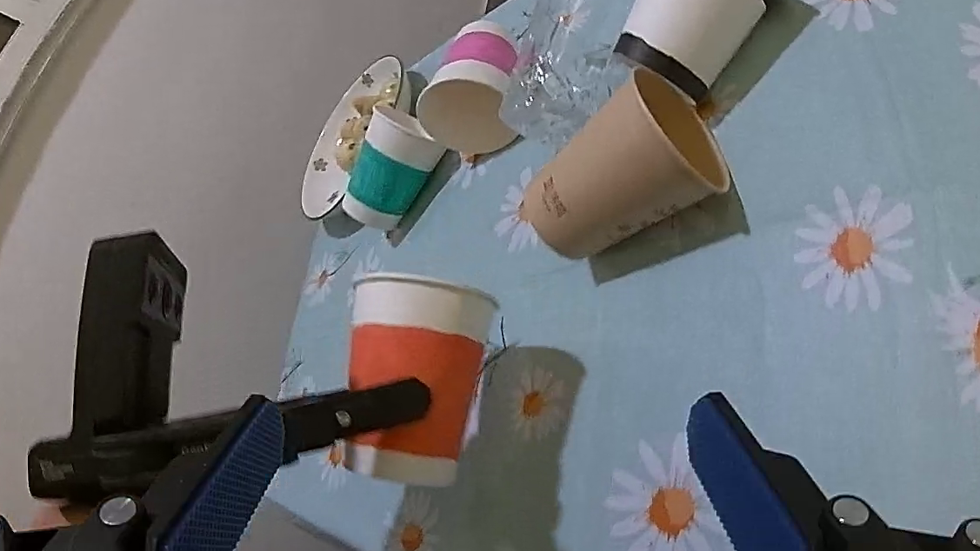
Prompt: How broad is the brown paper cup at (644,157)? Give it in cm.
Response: Approx. 5.7 centimetres

